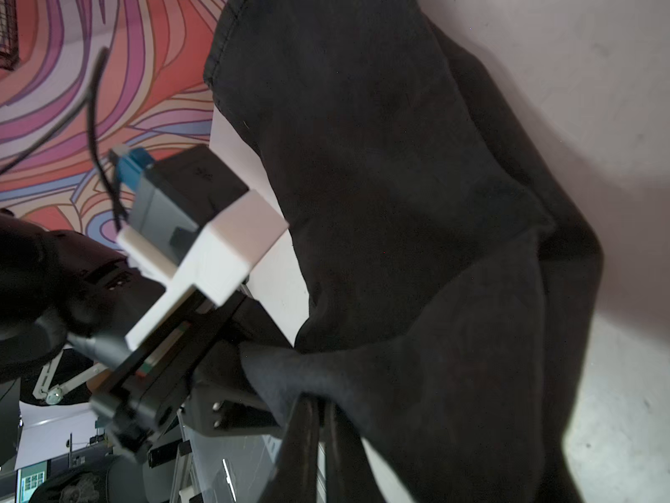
Which sits further from the lens, point (x=76, y=279) or point (x=612, y=317)?
Point (x=76, y=279)

Distance from camera: which is greater, point (x=127, y=329) or point (x=609, y=75)?
Point (x=127, y=329)

Depth of point (x=331, y=75) from the viewer? Give it in m. Round it.
0.21 m

I want to know how far point (x=648, y=385) is from the camera. Give it in m. Round it.
0.12 m

Estimate the real-world distance between point (x=76, y=279) and point (x=215, y=124). Give it in m. Round it.
0.48 m

What's the depth of point (x=215, y=124) in this frame? Give it in m. Round it.
0.56 m

